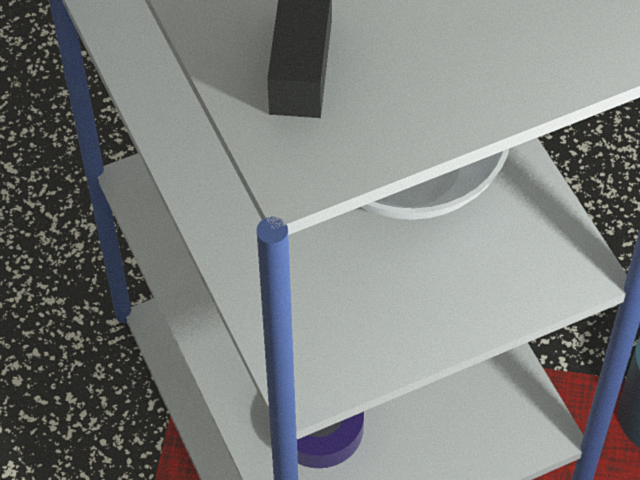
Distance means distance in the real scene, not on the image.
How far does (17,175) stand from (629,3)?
2.642 ft

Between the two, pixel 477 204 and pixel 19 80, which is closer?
pixel 477 204

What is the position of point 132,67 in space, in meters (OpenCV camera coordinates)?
(-0.112, -0.103, 1.047)

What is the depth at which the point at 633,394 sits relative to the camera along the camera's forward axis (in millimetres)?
1319

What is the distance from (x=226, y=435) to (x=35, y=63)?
554 mm

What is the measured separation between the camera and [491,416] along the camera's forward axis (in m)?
1.14

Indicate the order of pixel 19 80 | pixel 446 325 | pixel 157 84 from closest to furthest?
pixel 446 325 < pixel 157 84 < pixel 19 80

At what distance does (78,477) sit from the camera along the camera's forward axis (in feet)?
4.44

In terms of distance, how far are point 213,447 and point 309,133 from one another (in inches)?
24.50

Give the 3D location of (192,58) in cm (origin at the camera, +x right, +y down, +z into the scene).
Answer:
(-5.8, -8.2, 79.6)

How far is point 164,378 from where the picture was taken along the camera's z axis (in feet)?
4.55

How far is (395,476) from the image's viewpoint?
1121 millimetres

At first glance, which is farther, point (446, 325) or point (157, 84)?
point (157, 84)

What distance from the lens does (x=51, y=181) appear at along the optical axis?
4.930 ft

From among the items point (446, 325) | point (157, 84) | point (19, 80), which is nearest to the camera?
point (446, 325)

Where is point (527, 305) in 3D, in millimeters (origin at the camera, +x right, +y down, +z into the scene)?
(113, 36, 957)

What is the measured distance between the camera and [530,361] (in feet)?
3.82

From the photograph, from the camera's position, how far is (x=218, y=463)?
1347 mm

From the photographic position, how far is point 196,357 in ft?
3.83

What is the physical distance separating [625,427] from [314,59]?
683 mm

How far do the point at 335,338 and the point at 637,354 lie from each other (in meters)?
0.42

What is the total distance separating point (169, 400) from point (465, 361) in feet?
1.58
